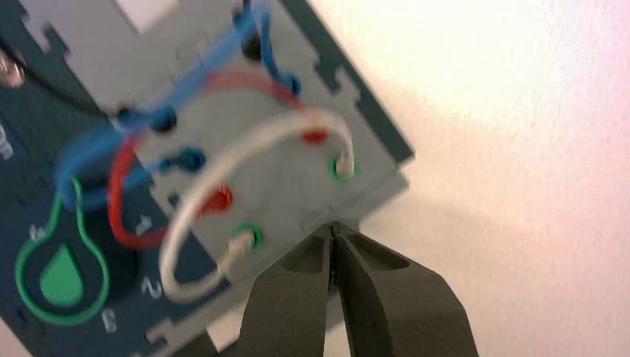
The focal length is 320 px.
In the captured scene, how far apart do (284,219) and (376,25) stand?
0.15m

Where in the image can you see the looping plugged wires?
(173, 242)

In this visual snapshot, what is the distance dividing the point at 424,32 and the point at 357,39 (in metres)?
0.05

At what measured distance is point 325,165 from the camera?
22.5cm

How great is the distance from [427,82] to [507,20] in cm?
6.9

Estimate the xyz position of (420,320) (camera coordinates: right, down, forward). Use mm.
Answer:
(24, 32, 70)

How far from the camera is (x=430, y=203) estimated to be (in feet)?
0.76

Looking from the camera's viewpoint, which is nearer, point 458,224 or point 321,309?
point 321,309

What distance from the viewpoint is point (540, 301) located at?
0.769ft

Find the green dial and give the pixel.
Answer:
(63,275)

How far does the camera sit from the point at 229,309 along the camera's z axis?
238 mm

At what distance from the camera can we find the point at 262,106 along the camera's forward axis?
8.77 inches

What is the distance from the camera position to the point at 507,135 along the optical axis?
226 mm

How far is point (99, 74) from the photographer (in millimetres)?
226

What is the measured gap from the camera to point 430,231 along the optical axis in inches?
9.20

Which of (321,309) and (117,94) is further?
(117,94)

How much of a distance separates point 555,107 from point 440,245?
127 mm

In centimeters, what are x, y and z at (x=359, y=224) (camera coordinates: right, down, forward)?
(3.4, 3.5, 23.4)
